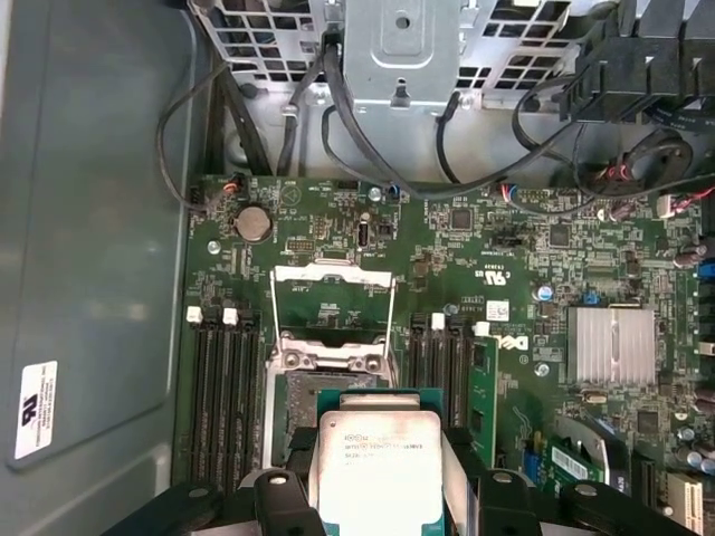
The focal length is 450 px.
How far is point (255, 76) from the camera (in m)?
0.271
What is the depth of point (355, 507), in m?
0.152
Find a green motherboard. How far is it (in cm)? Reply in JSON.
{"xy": [495, 284], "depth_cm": 25.9}
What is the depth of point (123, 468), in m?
0.208
